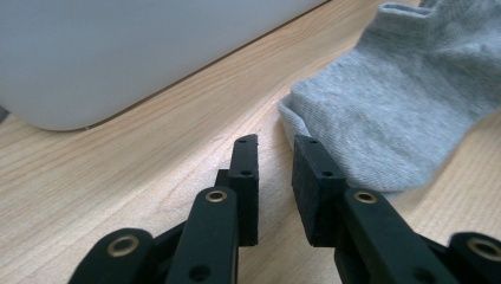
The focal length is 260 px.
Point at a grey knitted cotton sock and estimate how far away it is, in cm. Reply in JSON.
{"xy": [390, 107], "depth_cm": 12.9}
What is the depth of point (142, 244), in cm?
5.5
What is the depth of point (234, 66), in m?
0.161
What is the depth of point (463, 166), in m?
0.127
